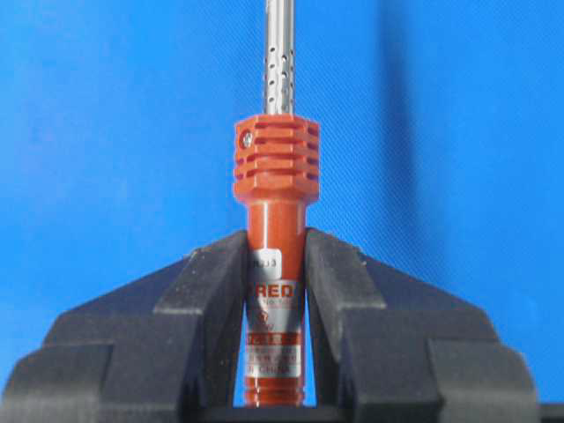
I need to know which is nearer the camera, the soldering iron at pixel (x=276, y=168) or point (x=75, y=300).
the soldering iron at pixel (x=276, y=168)
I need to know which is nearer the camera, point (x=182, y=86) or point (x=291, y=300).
point (x=291, y=300)
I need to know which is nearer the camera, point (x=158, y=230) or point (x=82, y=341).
point (x=82, y=341)
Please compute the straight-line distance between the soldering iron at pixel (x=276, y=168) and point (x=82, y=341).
3.2 inches
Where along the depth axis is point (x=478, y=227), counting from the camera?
8.1 inches
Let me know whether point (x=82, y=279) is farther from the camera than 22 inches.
no
